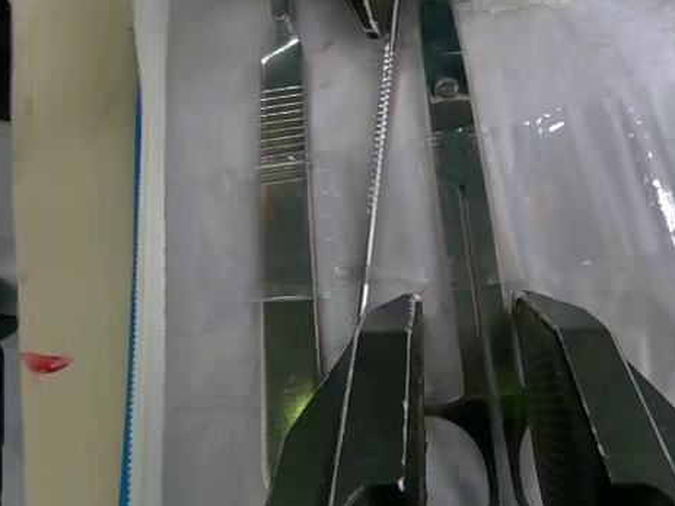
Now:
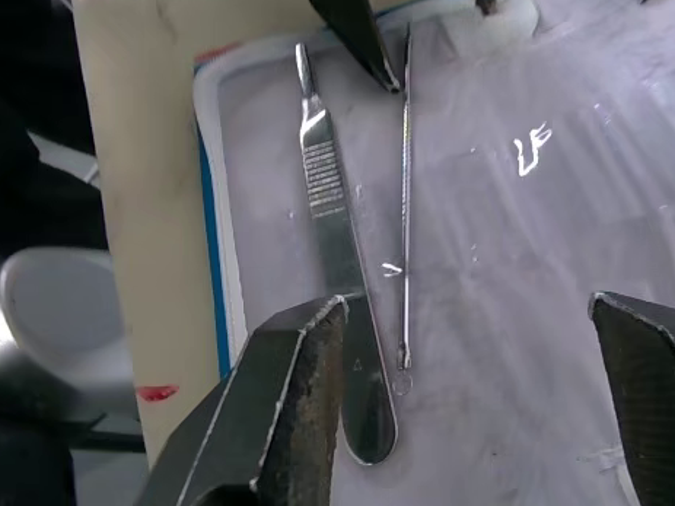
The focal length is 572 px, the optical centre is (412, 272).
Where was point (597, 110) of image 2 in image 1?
[626, 102]
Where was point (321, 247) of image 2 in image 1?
[265, 225]
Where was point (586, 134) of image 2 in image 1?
[609, 132]
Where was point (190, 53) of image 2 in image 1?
out of view
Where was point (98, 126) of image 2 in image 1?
[17, 12]
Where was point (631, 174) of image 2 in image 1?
[654, 194]
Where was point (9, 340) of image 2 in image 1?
out of view
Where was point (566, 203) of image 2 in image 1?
[568, 219]
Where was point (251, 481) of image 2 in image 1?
on the gripper
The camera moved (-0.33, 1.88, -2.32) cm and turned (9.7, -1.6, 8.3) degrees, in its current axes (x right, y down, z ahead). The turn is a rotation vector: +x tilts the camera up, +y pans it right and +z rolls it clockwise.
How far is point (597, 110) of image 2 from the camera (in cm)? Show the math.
In image 1: (626, 102)
Lens distortion: small
Without the rotation = (626, 102) rotated by (-9.7, 1.6, -8.3) degrees = (616, 173)
Disparity in y = 173 − 110 = 63 px
Pixels from centre = 173 − 272 = -99 px
Depth = (focal length × move down − pixels from centre × move ahead) / disparity = (572 × 1.88 − (-99) × (-2.32)) / 63 = (1075.36 − 229.68) / 63 = 845.68 / 63 = 13.4 cm
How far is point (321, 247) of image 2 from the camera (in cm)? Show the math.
In image 1: (265, 225)
Lens distortion: small
Without the rotation = (265, 225) rotated by (-9.7, 1.6, -8.3) degrees = (283, 342)
Disparity in y = 342 − 247 = 95 px
Pixels from centre = 342 − 272 = 70 px
Depth = (focal length × move down − pixels from centre × move ahead) / disparity = (572 × 1.88 − 70 × (-2.32)) / 95 = (1075.36 − (-162.4)) / 95 = 1237.76 / 95 = 13.0 cm
